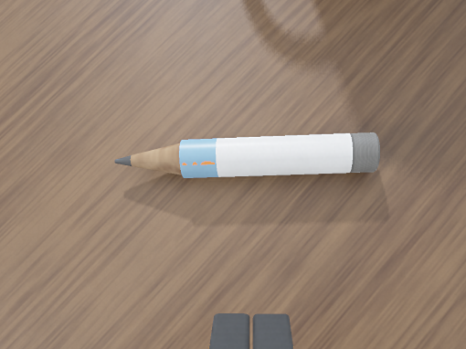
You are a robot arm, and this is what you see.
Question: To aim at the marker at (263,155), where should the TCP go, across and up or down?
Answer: right 5mm, then up 35mm

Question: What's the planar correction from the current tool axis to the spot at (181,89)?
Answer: left 37mm, then up 60mm

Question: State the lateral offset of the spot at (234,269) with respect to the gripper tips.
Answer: left 8mm

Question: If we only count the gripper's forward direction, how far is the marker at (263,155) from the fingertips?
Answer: 86mm

